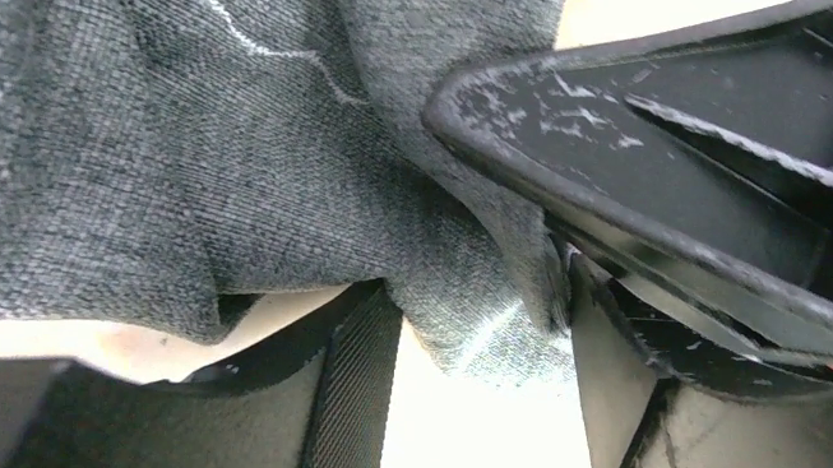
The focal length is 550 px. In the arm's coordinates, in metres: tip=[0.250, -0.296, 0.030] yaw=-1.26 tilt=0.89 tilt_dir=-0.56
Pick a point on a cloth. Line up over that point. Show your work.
Cloth: at (203, 40)
Where the gripper would land: (484, 267)
Gap right in the image ≈ -0.059 m
Gap up in the image ≈ 0.062 m
Image right, in the arm's axes = (cos(yaw), sin(yaw)) = (cos(-1.26), sin(-1.26)) = (0.306, -0.952)
Image up, in the arm's axes = (-sin(yaw), cos(yaw)) = (0.952, 0.306)
Move = gap right × image right + gap up × image up = -0.059 × (0.306, -0.952) + 0.062 × (0.952, 0.306) = (0.041, 0.075) m
Target = tip + move = (0.250, -0.296) + (0.041, 0.075) = (0.291, -0.221) m
Length of the move = √(0.041² + 0.075²) = 0.085 m
Lined up to begin with (within 0.02 m)? 0.085 ≥ 0.02, so no
